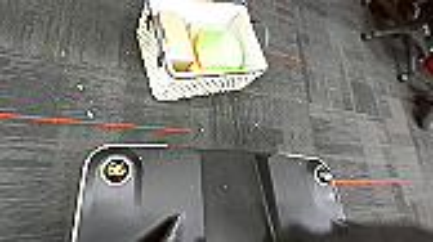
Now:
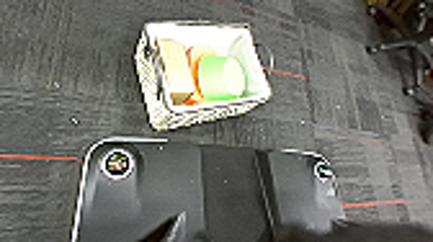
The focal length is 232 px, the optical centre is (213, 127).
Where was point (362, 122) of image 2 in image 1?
[356, 104]
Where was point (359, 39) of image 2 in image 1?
[354, 26]
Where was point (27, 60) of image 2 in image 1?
[35, 30]
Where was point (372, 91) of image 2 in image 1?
[367, 76]
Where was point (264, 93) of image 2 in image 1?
[261, 66]
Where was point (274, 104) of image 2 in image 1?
[271, 83]
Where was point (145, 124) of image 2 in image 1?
[147, 95]
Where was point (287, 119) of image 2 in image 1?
[283, 98]
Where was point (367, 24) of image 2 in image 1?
[362, 13]
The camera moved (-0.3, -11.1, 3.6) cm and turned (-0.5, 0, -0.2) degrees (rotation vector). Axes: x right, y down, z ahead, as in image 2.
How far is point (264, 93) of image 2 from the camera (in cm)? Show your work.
Same point in image 1: (261, 66)
Lens distortion: small
Corrected for the turn = (261, 66) rotated by (0.5, 0, 0.2) degrees = (261, 64)
Parallax in y = 64 − 93 = -29 px
Pixels from centre = 64 − 127 = -63 px
Depth = (focal length × move down − pixels from centre × move ahead) / parallax = (232 × (-11.1) − (-63) × 3.6) / (-29) = (-2575.2 − (-226.8)) / (-29) = -2348.4 / (-29) = 81.0 cm
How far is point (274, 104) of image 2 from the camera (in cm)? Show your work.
Same point in image 1: (271, 83)
Lens distortion: small
Corrected for the turn = (271, 83) rotated by (0.5, 0, 0.2) degrees = (271, 81)
Parallax in y = 81 − 104 = -23 px
Pixels from centre = 81 − 127 = -46 px
Depth = (focal length × move down − pixels from centre × move ahead) / parallax = (232 × (-11.1) − (-46) × 3.6) / (-23) = (-2575.2 − (-165.6)) / (-23) = -2409.6 / (-23) = 104.8 cm
